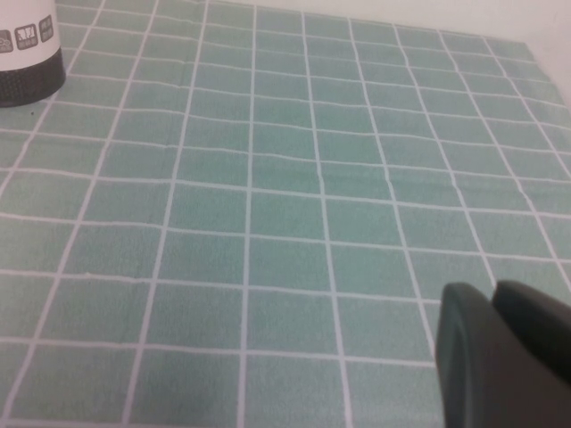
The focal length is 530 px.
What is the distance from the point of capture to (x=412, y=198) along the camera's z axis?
0.405 meters

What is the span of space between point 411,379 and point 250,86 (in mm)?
311

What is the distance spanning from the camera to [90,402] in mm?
247

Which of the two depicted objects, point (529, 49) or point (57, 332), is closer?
point (57, 332)

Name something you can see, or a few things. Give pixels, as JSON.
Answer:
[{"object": "black mesh cup", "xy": [28, 53]}]

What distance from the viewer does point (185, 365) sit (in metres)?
0.271

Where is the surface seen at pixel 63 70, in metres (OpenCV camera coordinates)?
(-0.175, -0.122, 0.443)

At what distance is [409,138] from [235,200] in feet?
0.595

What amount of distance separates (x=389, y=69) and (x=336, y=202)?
24.1 cm

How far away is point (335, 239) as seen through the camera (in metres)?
0.360

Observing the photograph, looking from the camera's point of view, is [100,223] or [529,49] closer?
[100,223]

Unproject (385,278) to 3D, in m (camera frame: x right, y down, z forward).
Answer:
(0.068, 0.037, 0.340)

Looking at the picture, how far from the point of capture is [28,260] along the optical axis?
0.300 meters

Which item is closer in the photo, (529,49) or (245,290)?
(245,290)

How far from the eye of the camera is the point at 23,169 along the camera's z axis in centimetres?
35.5

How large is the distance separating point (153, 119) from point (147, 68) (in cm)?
8.7

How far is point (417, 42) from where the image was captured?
0.626 m

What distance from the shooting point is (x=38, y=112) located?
408 mm
